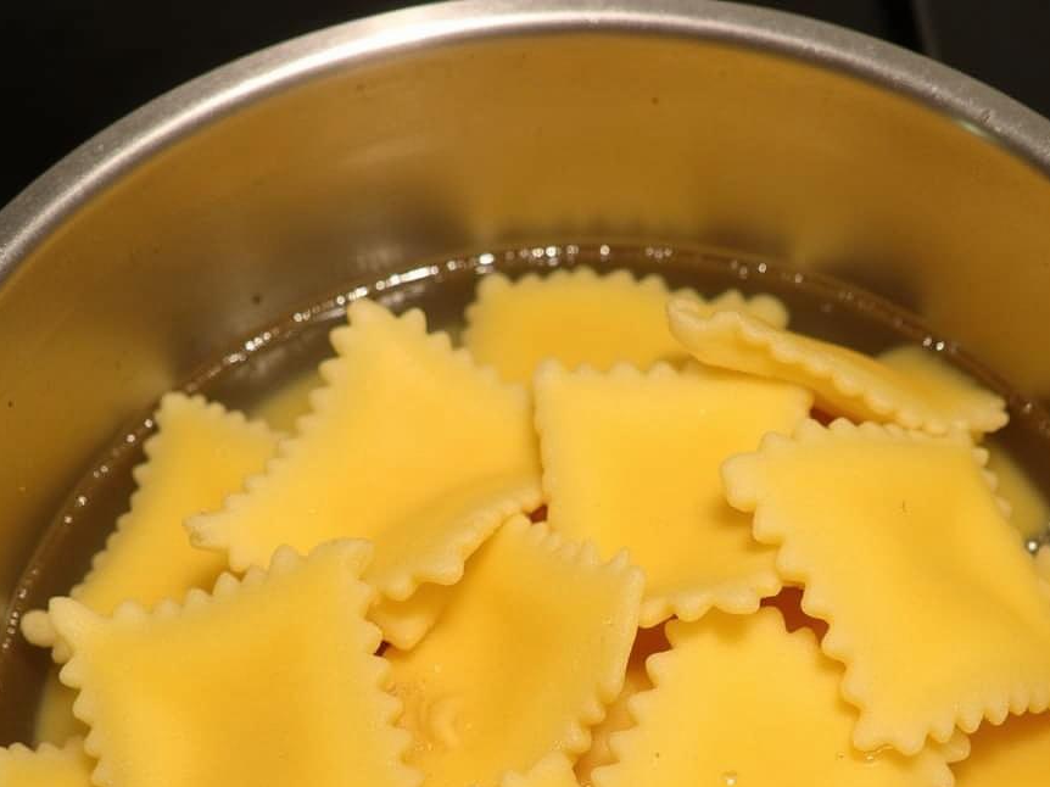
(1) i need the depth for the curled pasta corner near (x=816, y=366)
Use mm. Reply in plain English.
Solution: Its depth is about 357 millimeters.
